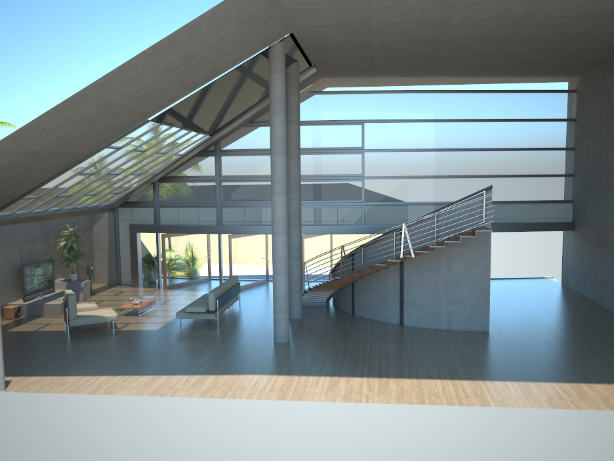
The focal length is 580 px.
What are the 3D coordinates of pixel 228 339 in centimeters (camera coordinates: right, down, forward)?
(-190, 263, 1411)

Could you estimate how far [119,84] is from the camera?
423 inches

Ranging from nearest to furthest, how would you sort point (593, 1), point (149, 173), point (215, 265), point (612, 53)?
point (593, 1) < point (612, 53) < point (149, 173) < point (215, 265)

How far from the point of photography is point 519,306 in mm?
17182

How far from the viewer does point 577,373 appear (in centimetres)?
1123

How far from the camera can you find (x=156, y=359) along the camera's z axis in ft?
41.3

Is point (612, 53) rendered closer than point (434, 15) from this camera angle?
No

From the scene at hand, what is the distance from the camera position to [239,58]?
1288 centimetres

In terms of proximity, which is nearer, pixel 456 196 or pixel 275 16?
pixel 275 16

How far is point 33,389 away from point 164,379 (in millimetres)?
2371

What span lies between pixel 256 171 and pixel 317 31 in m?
7.49

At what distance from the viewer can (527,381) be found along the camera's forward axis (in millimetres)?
10886

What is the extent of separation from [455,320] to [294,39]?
789cm

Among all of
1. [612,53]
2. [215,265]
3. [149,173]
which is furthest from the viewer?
[215,265]

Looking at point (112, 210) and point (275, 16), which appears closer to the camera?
point (275, 16)

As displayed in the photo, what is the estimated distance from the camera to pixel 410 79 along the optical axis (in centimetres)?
1958

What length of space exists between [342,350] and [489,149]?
9973 mm

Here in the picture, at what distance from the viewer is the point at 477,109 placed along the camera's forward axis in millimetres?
19437

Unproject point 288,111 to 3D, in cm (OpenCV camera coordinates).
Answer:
(-50, -318, 1557)

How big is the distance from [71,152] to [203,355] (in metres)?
5.38

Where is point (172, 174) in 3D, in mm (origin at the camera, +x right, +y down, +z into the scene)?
(-4726, -1976, 20623)

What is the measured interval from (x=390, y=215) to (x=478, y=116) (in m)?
4.43

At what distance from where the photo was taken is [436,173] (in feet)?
64.0
